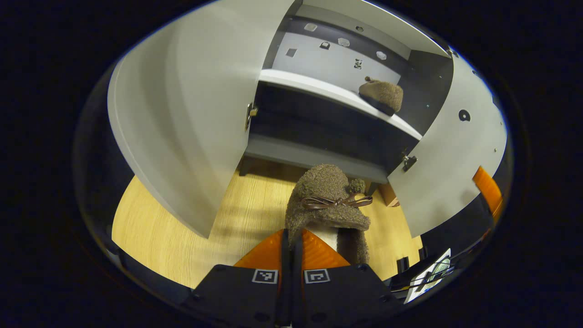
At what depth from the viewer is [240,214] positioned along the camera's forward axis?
14.31 inches

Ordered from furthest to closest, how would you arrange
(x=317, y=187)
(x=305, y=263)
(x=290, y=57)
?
(x=290, y=57) > (x=317, y=187) > (x=305, y=263)

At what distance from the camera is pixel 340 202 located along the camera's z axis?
137 mm

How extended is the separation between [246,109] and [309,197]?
209mm

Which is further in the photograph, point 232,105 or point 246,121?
point 246,121

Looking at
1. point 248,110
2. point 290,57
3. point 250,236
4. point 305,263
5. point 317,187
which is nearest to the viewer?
point 305,263

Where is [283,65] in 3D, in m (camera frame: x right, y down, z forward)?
(-0.033, -0.455, 0.448)

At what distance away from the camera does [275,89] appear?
1.667 feet

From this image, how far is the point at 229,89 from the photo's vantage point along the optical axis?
0.14 metres

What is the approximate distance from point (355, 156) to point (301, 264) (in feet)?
1.60

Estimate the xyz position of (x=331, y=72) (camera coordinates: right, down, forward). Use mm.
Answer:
(164, -438, 464)

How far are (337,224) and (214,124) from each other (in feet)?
0.58

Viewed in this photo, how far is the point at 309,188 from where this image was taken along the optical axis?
161mm

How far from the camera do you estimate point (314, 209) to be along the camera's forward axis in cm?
13.3

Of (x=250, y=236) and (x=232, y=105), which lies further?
(x=250, y=236)

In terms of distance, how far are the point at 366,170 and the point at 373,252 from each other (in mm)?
321

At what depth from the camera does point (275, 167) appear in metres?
0.53

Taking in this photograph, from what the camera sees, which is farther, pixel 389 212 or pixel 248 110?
pixel 389 212

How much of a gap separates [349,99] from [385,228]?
0.52 meters

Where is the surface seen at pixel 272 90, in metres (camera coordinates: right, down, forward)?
(-0.075, -0.346, 0.510)

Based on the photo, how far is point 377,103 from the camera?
0.26m

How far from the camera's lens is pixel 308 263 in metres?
0.08

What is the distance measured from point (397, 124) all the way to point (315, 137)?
29.4 cm
